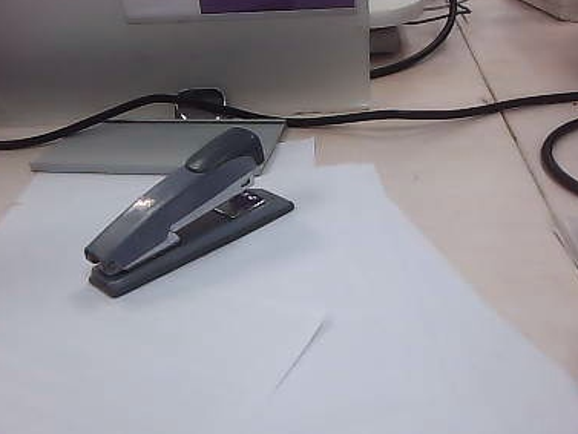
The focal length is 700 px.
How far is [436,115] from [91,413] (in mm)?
363

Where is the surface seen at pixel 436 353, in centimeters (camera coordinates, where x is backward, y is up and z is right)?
(-32.3, -6.4, 6.9)

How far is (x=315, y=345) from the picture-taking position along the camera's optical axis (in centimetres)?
33.3

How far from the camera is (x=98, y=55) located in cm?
58.6

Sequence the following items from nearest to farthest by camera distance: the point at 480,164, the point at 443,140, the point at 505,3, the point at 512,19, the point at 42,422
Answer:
the point at 42,422
the point at 480,164
the point at 443,140
the point at 512,19
the point at 505,3

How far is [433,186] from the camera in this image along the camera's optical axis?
465mm

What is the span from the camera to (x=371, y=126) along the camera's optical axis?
56.1cm

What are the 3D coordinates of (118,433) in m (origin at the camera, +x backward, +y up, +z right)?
(-0.294, -0.093, -0.073)

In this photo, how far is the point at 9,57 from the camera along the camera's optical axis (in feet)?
1.95

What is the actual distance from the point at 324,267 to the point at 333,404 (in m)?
0.10

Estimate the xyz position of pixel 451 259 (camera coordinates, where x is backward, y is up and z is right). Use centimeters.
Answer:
(-38.9, -2.4, 9.1)

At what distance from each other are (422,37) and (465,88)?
15.0 centimetres

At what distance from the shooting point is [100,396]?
1.032ft

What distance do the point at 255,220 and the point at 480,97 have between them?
264mm

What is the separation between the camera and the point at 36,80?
60.2cm

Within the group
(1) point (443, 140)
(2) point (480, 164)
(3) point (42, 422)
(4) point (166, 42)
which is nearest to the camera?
(3) point (42, 422)

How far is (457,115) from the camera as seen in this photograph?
556 mm

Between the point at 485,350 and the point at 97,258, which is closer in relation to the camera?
the point at 485,350

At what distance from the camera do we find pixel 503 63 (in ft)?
2.17

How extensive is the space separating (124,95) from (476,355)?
400 millimetres

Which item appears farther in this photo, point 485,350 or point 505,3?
point 505,3

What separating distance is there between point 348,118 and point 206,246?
203mm

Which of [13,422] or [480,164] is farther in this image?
[480,164]
